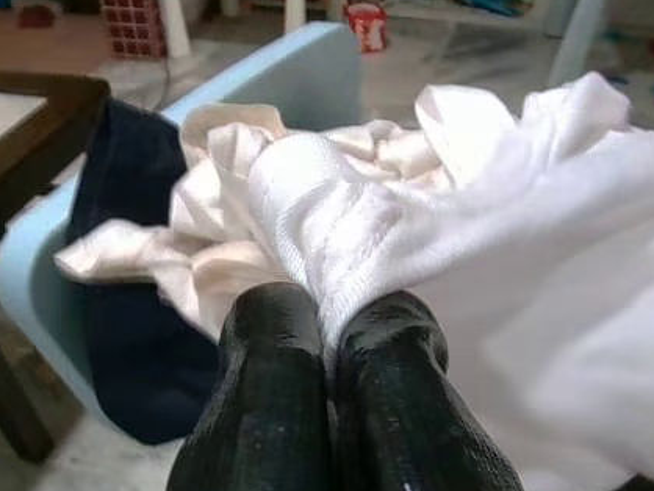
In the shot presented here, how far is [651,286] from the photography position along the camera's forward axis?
18.8 centimetres

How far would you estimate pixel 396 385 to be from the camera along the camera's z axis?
0.067 m

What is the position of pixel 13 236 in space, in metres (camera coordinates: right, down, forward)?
(-0.168, -0.005, 0.329)

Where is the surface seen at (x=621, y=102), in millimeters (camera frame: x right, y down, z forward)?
(134, -65, 304)

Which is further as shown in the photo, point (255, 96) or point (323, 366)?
point (255, 96)

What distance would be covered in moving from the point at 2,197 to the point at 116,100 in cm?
50.7

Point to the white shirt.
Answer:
[523,266]

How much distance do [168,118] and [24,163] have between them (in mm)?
503

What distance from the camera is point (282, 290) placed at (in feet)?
0.277

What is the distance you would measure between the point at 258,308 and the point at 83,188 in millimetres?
279

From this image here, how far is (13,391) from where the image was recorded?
2.730ft

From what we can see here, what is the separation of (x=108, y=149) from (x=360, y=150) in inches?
6.58

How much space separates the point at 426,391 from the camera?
2.61 inches

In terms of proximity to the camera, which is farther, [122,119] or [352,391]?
[122,119]

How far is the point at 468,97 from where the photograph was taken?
1.133 ft

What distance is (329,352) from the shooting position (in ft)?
0.264

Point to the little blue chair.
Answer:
(241, 94)

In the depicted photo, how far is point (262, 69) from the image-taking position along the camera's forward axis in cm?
46.0

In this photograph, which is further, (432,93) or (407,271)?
(432,93)
